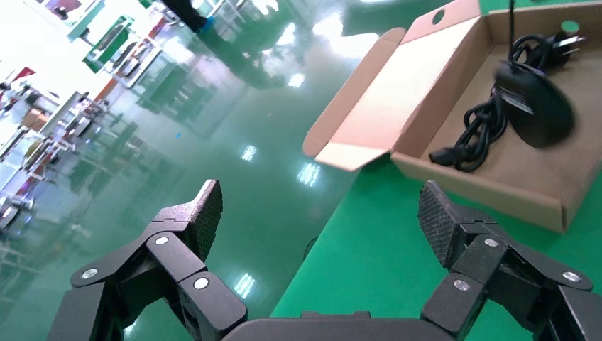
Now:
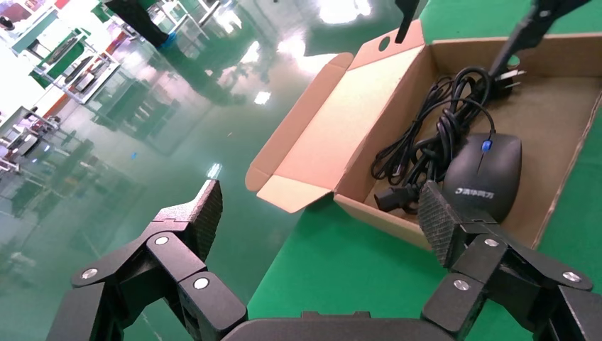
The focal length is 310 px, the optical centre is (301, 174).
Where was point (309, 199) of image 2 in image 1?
[366, 159]
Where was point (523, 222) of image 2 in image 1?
[576, 174]
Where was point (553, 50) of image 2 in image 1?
out of view
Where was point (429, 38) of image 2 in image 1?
[485, 9]
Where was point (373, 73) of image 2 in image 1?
[425, 46]
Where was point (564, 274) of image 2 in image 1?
on the gripper
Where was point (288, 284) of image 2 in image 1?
[348, 234]
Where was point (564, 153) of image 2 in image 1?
out of view
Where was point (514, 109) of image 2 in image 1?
[570, 75]
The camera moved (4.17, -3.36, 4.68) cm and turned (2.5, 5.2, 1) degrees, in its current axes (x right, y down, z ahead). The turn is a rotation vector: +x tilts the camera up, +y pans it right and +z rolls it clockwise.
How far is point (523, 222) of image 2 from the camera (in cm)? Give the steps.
Same point in image 1: (576, 174)
Lens distortion: small
Corrected for the turn = (576, 174) rotated by (-2.5, -5.2, -1) degrees = (530, 183)
Disparity in y = 183 - 222 = -39 px
Pixels from centre = 183 - 174 = 9 px
Depth = (focal length × move down - pixels from centre × move ahead) / disparity = (310 × (-3.36) - 9 × 4.68) / (-39) = (-1041.6 - 42.12) / (-39) = -1083.72 / (-39) = 27.8 cm
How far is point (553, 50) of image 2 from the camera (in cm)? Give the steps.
Same point in image 1: out of view, so can't triangulate
Depth ≈ 32.1 cm
